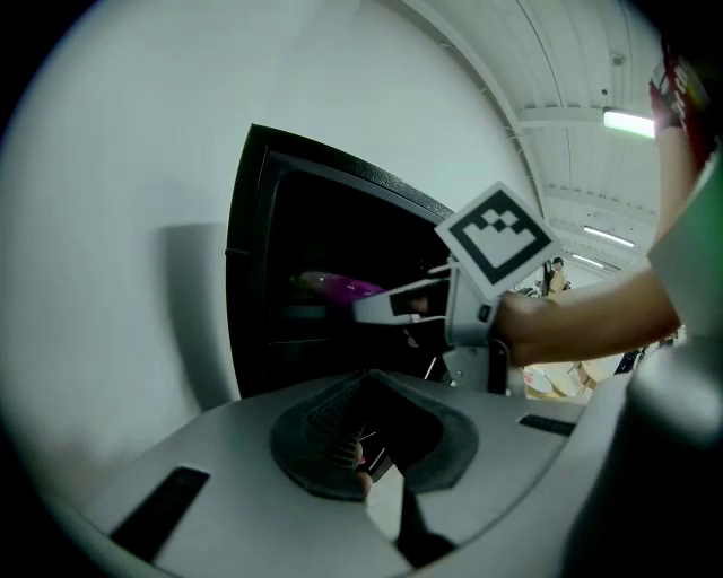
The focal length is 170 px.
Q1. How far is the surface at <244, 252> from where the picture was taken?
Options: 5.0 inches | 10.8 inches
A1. 5.0 inches

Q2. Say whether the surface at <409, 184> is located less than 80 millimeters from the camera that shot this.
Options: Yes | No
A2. No

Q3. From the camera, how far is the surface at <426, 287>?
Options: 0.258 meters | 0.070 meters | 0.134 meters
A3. 0.134 meters

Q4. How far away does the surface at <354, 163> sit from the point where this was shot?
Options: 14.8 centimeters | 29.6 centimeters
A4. 14.8 centimeters

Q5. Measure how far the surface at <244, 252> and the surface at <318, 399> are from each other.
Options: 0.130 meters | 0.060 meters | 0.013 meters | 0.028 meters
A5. 0.130 meters

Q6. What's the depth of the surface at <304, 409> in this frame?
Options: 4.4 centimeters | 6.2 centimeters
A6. 6.2 centimeters

